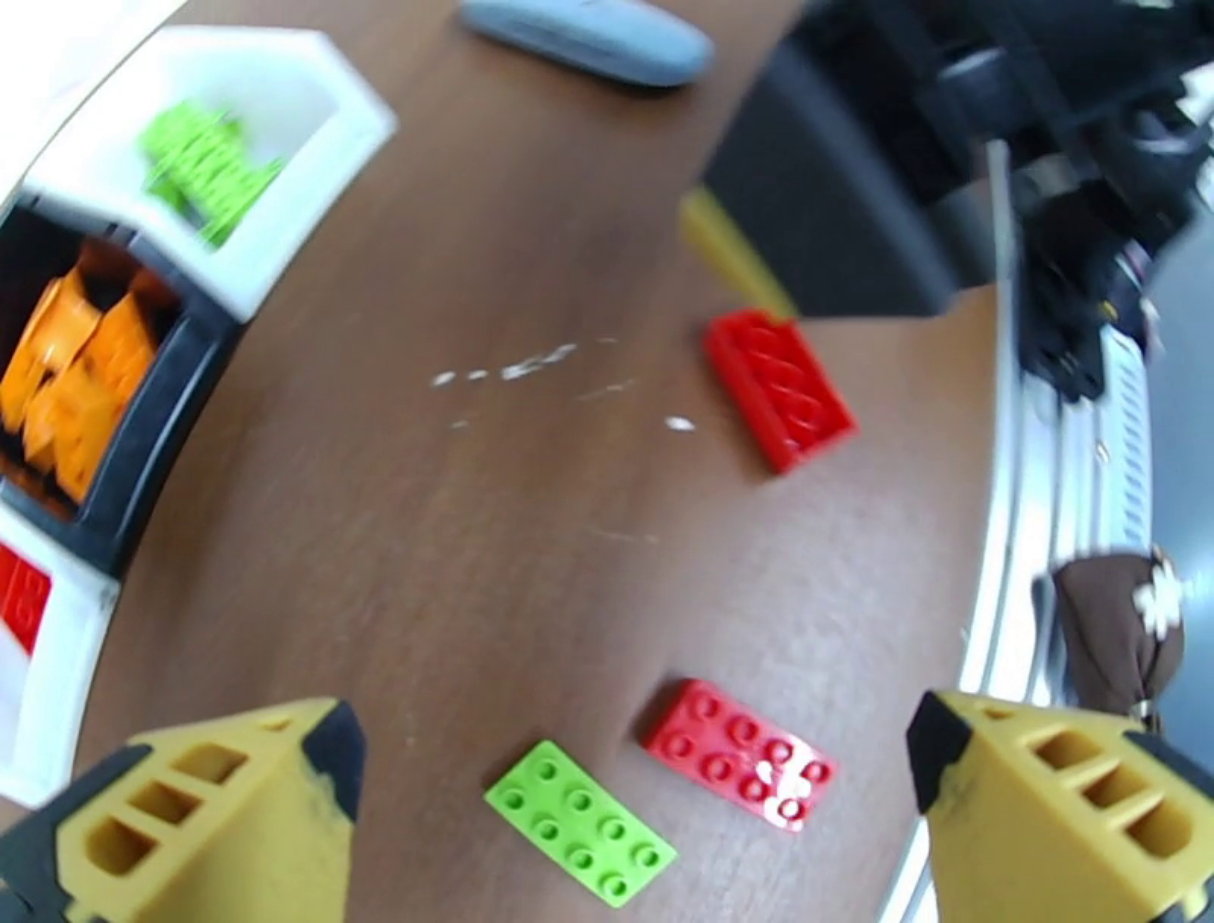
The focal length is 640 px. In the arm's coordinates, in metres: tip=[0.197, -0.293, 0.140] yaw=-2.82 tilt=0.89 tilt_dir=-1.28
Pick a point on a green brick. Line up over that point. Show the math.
Green brick: at (580, 822)
Spot straight below the gripper: (607, 725)
Offset right in the picture ≈ -0.010 m
Offset up in the picture ≈ -0.036 m
Picture right, in the arm's axes = (cos(yaw), sin(yaw)) = (cos(-2.82), sin(-2.82)) = (-0.949, -0.316)
Picture up, in the arm's axes = (-sin(yaw), cos(yaw)) = (0.316, -0.949)
Move = offset right × picture right + offset up × picture up = -0.010 × (-0.949, -0.316) + (-0.036) × (0.316, -0.949) = (-0.002, 0.037) m
New position = tip + move = (0.197, -0.293) + (-0.002, 0.037) = (0.195, -0.256) m
Distance to move = √((-0.002)² + 0.037²) = 0.037 m
Lined up already (within 0.02 m)? 0.037 ≥ 0.02, so no
